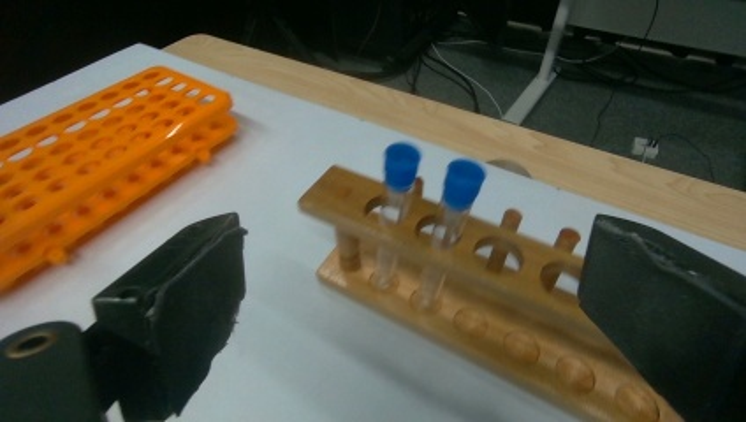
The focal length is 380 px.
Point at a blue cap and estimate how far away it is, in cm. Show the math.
Location: (402, 153)
Endpoints: (398, 190), (404, 143)
Apparent size = sqrt((404 - 398)^2 + (190 - 143)^2) = 47 px
Real size ≈ 2.1 cm
Depth = focal length * real size / apparent size = 380 * 2.1 / 47 = 17.0 cm
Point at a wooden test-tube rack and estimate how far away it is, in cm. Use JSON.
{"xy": [511, 320], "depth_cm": 23.0}
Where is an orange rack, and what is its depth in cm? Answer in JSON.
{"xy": [92, 157], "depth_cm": 30.1}
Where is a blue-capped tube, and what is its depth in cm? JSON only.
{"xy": [465, 174], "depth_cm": 15.7}
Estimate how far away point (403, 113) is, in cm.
44.4
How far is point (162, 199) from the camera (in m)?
0.34
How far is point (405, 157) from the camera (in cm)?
16.7
